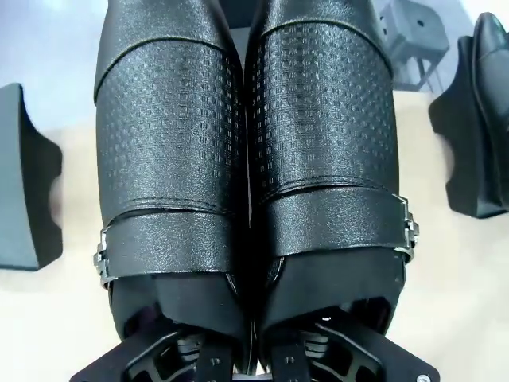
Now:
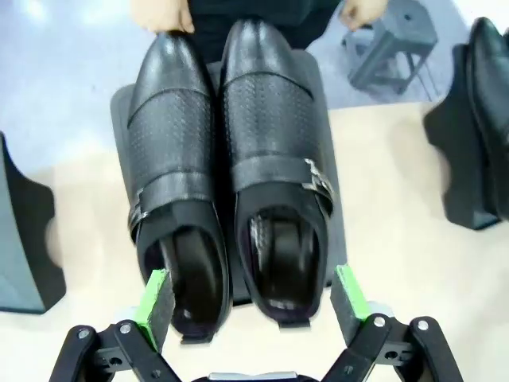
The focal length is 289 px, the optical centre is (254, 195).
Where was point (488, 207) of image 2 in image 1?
[492, 196]
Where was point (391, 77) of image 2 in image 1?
[402, 82]
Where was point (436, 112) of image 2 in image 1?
[441, 100]
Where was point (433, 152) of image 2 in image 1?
[437, 141]
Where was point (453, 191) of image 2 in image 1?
[457, 179]
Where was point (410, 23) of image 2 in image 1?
[423, 29]
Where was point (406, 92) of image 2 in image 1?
hidden
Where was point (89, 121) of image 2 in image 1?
hidden
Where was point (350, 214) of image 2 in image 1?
hidden
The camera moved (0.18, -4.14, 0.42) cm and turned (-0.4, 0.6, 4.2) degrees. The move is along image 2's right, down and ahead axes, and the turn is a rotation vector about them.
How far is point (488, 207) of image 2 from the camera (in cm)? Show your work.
Match in image 1: (492, 196)
Lens distortion: too large to triangulate
Estimated depth ≈ 29.3 cm
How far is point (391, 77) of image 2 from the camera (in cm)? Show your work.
Match in image 1: (402, 82)
Lens distortion: too large to triangulate
Estimated depth ≈ 118.5 cm
